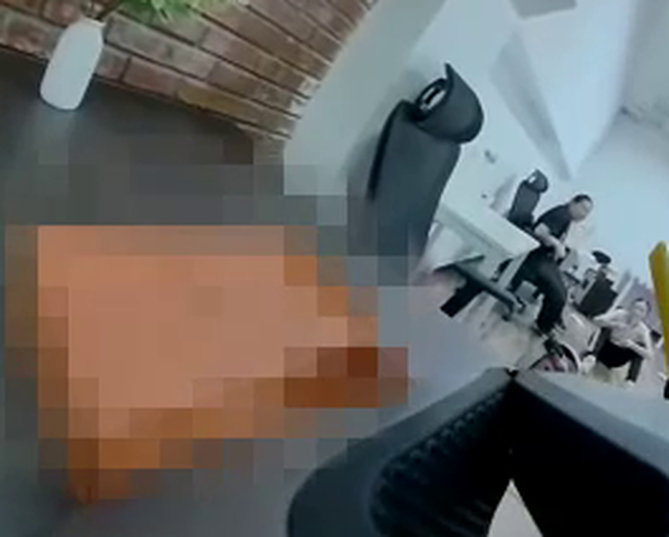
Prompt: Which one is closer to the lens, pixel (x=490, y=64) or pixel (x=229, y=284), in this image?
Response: pixel (x=229, y=284)

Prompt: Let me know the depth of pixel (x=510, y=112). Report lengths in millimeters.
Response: 1963 mm

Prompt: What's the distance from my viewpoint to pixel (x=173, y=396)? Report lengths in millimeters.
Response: 220 mm

